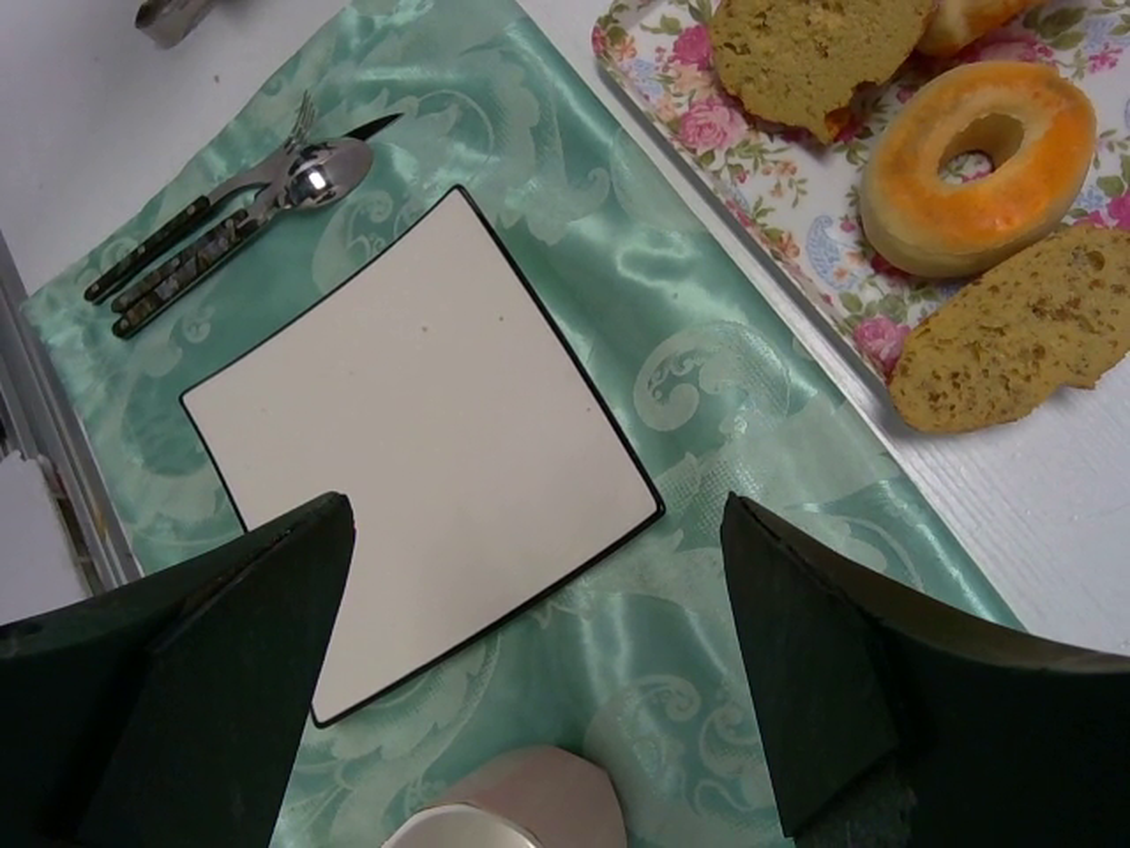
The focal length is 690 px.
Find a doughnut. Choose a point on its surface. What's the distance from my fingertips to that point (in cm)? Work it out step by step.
Where the fingertips would meet: pixel (536, 511), depth ≈ 14.9 cm
Doughnut: pixel (1017, 113), depth ≈ 29.2 cm
Ahead = object depth − fingertip depth = 29.2 − 14.9 = 14.3 cm
Right of the fingertips ≈ 19.9 cm
Down from the fingertips ≈ -15.3 cm
Total distance = √(ahead² + right² + down²) = √(14.3² + 19.9² + (-15.3)²) = 28.9 cm
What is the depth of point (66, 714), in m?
0.06
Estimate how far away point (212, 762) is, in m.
0.09
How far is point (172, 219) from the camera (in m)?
0.46
